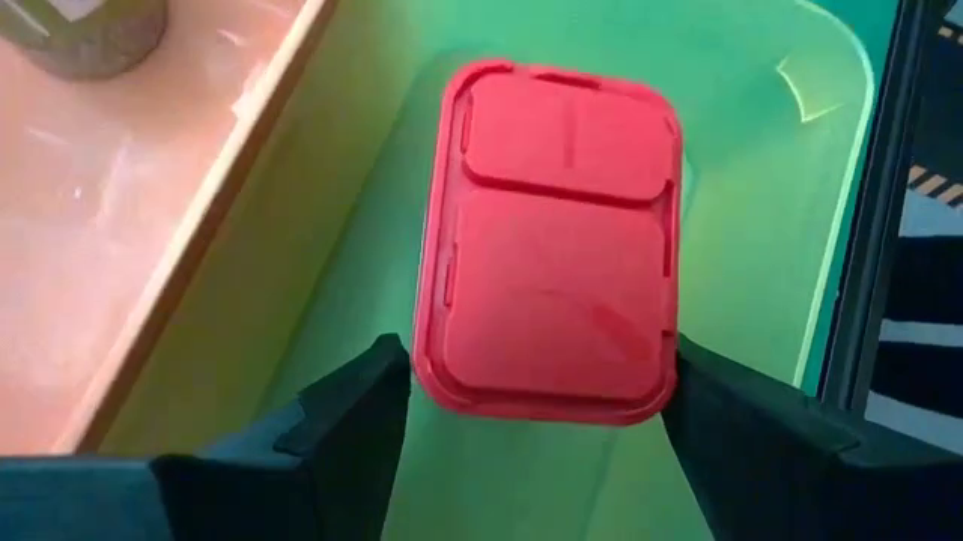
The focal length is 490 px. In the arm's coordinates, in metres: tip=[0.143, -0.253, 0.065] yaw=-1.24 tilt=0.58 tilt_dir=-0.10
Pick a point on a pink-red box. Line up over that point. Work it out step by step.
Pink-red box: pixel (549, 242)
Going straight down, the gripper lands at: (531, 360)
Gap right in the picture ≈ -0.006 m (measured in the arm's xy plane; from this camera angle, the point appears right of the landing spot)
Gap up in the picture ≈ 0.021 m
Picture right, in the arm's axes = (cos(yaw), sin(yaw)) = (cos(-1.24), sin(-1.24)) = (0.325, -0.946)
Picture up, in the arm's axes = (-sin(yaw), cos(yaw)) = (0.946, 0.325)
Move = gap right × picture right + gap up × picture up = -0.006 × (0.325, -0.946) + 0.021 × (0.946, 0.325) = (0.018, 0.013) m
Goal = tip + move = (0.143, -0.253) + (0.018, 0.013) = (0.161, -0.240) m
Length of the move = √(0.018² + 0.013²) = 0.022 m
Lined up before moving (within 0.02 m)? 0.022 ≥ 0.02, so no
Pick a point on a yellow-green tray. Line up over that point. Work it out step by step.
Yellow-green tray: pixel (768, 167)
Going straight down, the gripper lands at: (531, 360)
Gap right in the picture ≈ 0.084 m
Gap up in the picture ≈ 0.059 m
Picture right, in the arm's axes = (cos(yaw), sin(yaw)) = (cos(-1.24), sin(-1.24)) = (0.325, -0.946)
Picture up, in the arm's axes = (-sin(yaw), cos(yaw)) = (0.946, 0.325)
Move = gap right × picture right + gap up × picture up = 0.084 × (0.325, -0.946) + 0.059 × (0.946, 0.325) = (0.083, -0.060) m
Goal = tip + move = (0.143, -0.253) + (0.083, -0.060) = (0.226, -0.313) m
Length of the move = √(0.083² + (-0.060)²) = 0.102 m
Lined up before moving (within 0.02 m)? 0.102 ≥ 0.02, so no
